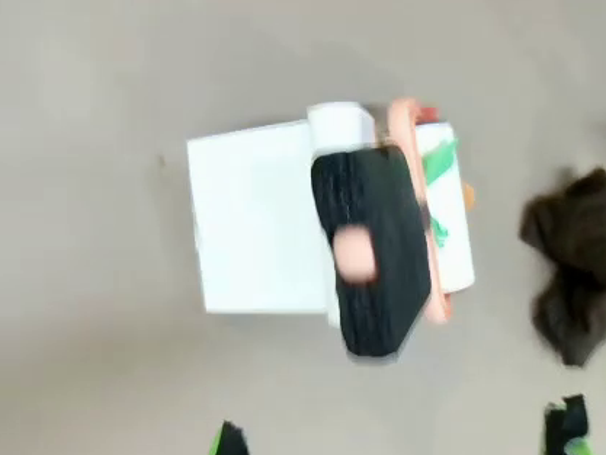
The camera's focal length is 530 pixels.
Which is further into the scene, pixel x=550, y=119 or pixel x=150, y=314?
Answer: pixel x=550, y=119
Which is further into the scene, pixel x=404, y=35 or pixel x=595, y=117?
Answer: pixel x=595, y=117
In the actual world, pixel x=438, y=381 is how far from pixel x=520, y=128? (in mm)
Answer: 209
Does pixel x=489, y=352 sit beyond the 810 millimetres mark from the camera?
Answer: No
